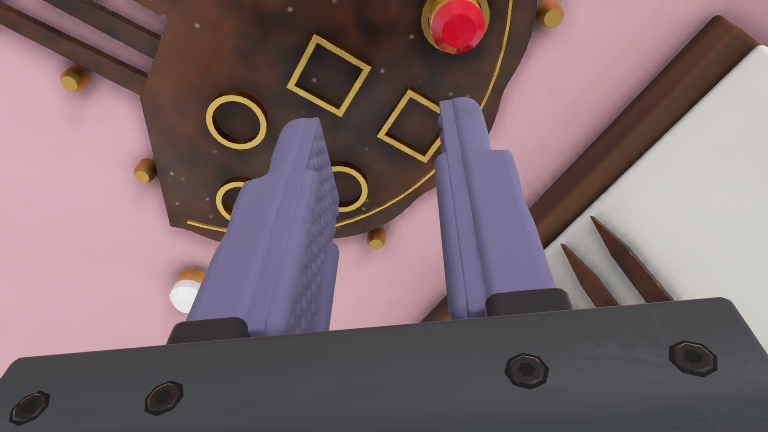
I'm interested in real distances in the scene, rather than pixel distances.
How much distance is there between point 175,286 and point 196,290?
0.01 meters

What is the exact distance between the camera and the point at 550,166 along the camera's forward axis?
0.22 metres

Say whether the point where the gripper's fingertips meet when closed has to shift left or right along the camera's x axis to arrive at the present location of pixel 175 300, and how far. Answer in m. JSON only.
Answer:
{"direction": "left", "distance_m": 0.095}

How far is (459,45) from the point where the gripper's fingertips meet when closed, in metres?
0.04

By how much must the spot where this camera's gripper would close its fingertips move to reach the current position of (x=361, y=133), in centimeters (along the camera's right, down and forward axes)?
(-0.9, -1.3, 5.1)

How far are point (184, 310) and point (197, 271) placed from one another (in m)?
0.02

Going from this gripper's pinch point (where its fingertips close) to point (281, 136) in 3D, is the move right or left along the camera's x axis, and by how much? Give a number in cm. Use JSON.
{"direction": "left", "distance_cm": 2.7}

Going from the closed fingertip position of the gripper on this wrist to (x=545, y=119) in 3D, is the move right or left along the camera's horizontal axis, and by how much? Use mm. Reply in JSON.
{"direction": "right", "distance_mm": 61}

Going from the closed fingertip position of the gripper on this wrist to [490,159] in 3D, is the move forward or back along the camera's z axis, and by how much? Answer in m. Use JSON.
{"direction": "back", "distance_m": 0.039}

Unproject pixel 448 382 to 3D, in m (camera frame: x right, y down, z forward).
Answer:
(0.007, 0.019, 0.061)

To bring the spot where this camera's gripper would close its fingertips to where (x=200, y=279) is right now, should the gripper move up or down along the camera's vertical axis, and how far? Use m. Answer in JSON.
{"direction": "down", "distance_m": 0.047}

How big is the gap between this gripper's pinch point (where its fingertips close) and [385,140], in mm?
49

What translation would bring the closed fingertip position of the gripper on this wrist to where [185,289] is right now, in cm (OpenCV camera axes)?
(-9.0, 5.1, 9.0)

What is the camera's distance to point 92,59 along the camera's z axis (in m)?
0.19

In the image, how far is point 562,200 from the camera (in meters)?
0.21

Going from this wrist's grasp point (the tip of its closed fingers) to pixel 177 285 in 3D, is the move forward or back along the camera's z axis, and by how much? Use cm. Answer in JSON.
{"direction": "forward", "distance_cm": 9.1}

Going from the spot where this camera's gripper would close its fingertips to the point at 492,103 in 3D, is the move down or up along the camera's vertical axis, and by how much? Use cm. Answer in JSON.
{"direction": "up", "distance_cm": 2.3}

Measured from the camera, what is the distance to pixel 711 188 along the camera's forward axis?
0.17 meters

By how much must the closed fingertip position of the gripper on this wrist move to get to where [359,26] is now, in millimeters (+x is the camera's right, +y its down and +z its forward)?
(-9, -45, 27)
